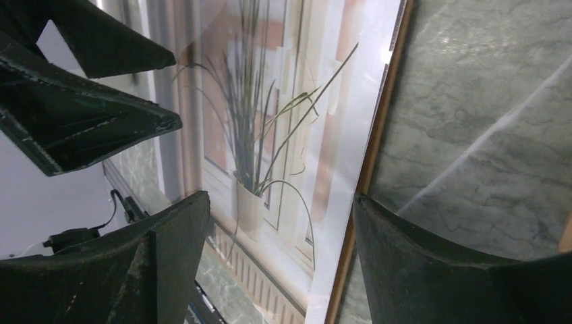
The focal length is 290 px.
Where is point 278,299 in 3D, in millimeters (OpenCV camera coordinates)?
(-11, 117, 245)

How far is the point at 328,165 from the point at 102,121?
0.141 meters

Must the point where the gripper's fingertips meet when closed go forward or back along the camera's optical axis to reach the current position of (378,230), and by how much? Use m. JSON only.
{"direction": "back", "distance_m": 0.048}

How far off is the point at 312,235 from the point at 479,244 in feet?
0.320

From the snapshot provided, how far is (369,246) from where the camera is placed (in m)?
0.114

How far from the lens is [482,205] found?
0.117 m

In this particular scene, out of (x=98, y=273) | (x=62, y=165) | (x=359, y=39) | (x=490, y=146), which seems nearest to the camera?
(x=98, y=273)

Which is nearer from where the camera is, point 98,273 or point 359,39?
point 98,273

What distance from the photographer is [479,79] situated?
0.107m

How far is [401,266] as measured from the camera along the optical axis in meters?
0.081

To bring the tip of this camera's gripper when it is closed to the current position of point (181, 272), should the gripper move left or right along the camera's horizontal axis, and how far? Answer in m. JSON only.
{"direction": "left", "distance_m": 0.036}

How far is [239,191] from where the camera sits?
0.824ft

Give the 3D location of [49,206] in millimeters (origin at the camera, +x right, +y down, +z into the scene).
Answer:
(-559, 105, 668)

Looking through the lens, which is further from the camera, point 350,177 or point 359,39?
point 350,177

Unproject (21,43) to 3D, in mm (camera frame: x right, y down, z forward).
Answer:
(-175, -76, 188)

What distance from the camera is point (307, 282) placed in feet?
0.688

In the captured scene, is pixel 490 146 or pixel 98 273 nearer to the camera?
pixel 98 273

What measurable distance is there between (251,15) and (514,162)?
160 mm

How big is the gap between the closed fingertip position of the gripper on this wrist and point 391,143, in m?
0.061

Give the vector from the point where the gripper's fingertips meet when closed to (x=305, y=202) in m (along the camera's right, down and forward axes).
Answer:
(0.015, 0.009, 0.041)

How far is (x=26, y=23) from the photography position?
19.0cm

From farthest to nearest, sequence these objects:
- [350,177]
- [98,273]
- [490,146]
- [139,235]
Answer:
1. [350,177]
2. [490,146]
3. [139,235]
4. [98,273]

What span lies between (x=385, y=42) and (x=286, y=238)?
148 mm

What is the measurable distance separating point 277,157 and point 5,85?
0.148 metres

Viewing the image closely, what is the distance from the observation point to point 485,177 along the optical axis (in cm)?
11.3

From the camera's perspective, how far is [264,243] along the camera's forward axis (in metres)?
0.242

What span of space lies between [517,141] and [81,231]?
57.2 centimetres
